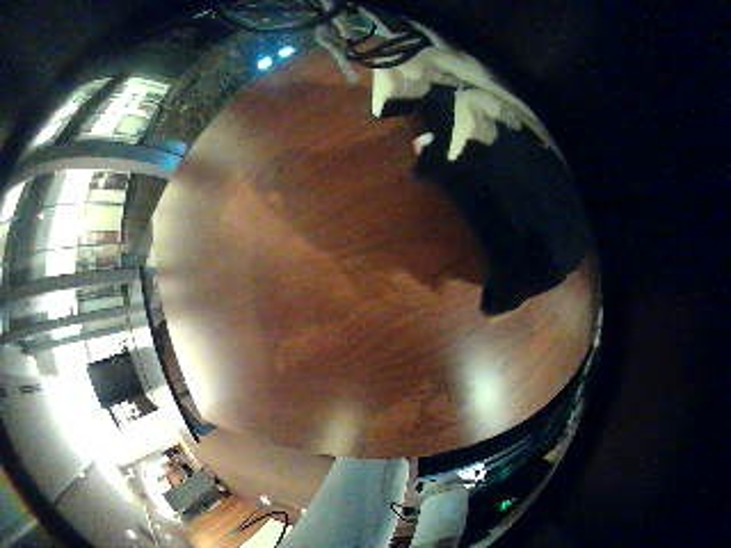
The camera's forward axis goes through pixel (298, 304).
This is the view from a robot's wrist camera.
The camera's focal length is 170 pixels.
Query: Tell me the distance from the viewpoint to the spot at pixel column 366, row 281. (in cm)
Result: Roughly 13.1 cm.
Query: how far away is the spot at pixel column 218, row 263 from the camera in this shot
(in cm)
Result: Roughly 22.4 cm.
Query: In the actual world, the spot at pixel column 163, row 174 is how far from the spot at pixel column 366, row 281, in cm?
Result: Roughly 98.0 cm.
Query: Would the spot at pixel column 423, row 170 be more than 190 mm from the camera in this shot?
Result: No.
